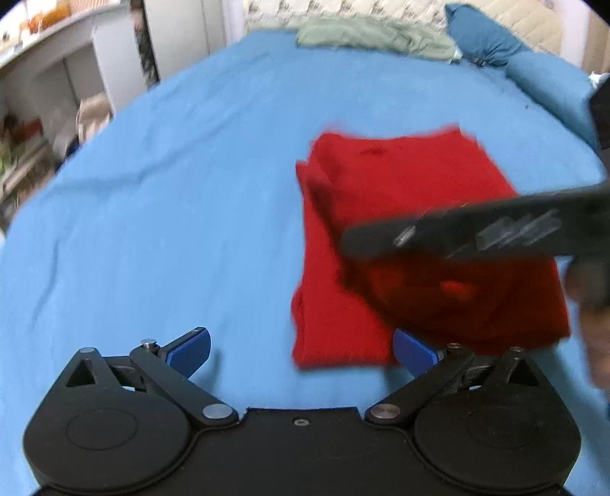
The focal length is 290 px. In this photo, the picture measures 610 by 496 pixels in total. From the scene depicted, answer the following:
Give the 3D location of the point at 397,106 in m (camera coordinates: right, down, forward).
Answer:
(0.166, -0.280, 0.415)

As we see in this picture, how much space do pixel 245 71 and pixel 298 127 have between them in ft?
1.27

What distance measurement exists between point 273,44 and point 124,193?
3.038ft

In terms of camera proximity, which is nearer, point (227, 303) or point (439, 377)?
point (439, 377)

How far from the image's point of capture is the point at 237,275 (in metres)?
0.20

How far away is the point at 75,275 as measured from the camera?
7.74 inches

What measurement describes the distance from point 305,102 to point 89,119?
2.530ft

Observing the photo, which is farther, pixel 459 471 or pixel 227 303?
pixel 227 303

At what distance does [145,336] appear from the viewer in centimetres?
16.7

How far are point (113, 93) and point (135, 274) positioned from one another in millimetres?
812

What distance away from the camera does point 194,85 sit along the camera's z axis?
1.668ft

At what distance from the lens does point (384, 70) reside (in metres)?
0.59

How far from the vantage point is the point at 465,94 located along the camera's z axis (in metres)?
0.51

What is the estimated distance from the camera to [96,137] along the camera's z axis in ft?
1.27

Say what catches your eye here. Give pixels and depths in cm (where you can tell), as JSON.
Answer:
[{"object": "blue bedsheet", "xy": [171, 190], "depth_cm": 26.4}, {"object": "green garment", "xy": [374, 36], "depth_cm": 79.3}, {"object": "blue pillow", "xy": [484, 34]}, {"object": "cabinet", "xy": [38, 95]}, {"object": "red garment", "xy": [381, 183]}]

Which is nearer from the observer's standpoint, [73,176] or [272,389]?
[272,389]

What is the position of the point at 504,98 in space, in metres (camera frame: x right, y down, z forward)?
(0.571, -0.478, 0.537)

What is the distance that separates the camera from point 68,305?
0.18 meters
